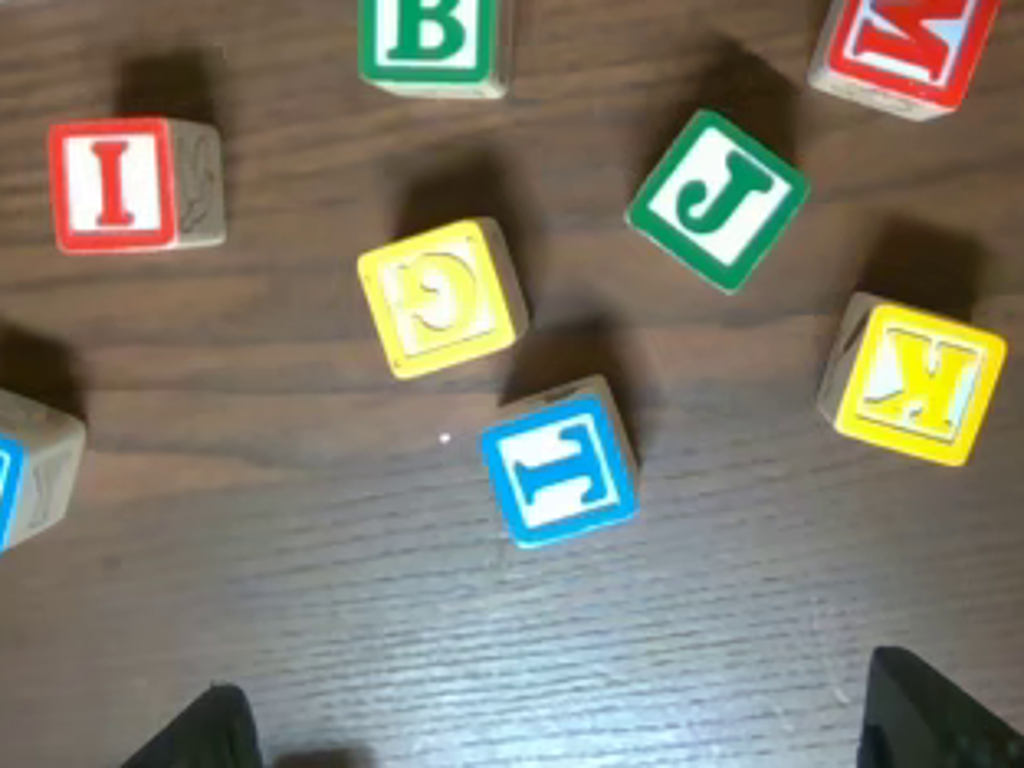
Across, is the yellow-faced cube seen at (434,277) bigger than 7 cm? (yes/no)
No

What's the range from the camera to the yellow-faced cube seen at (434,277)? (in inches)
About 9.6 in

